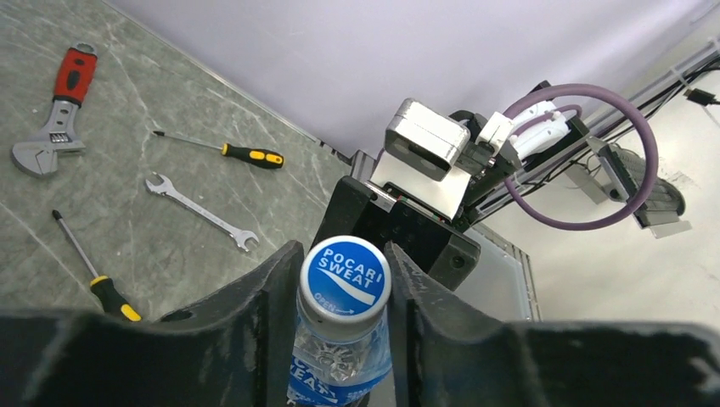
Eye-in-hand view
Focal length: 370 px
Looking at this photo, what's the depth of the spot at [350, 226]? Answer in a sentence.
It's about 22.5 cm away.
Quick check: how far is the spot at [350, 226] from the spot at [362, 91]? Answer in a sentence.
It's about 53.9 cm.
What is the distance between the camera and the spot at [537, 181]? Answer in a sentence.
It's roughly 76.2 cm from the lens.
